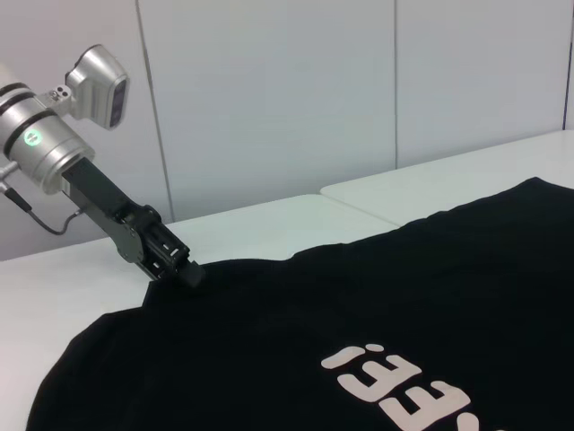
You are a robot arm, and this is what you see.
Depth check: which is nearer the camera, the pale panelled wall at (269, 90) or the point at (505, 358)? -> the point at (505, 358)
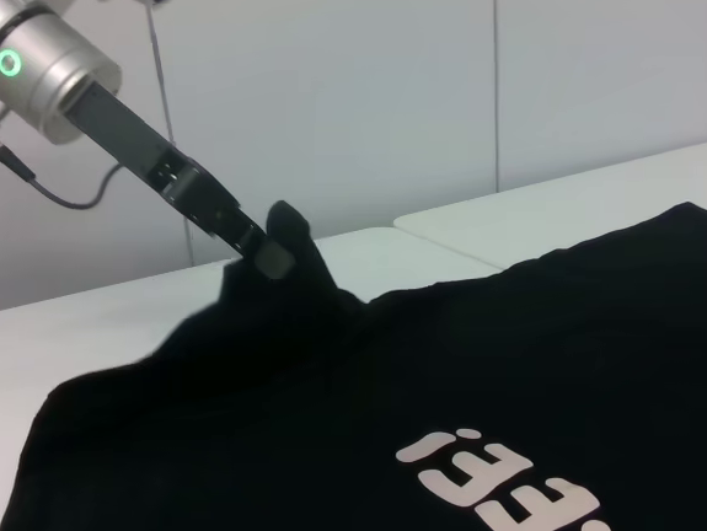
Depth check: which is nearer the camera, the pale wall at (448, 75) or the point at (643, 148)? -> the pale wall at (448, 75)
